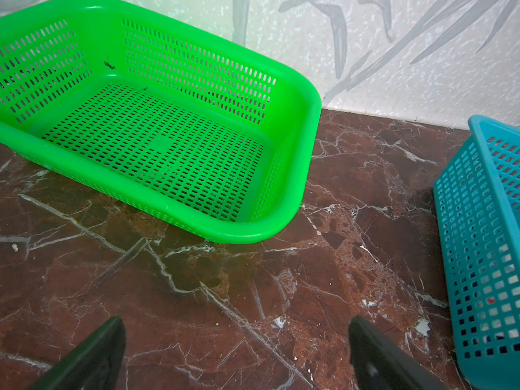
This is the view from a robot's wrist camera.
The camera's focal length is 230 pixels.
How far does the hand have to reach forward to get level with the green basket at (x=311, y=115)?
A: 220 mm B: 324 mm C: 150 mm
A
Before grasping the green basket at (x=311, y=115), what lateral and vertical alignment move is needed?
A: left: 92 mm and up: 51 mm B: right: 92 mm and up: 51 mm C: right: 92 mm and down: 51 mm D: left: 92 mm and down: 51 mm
B
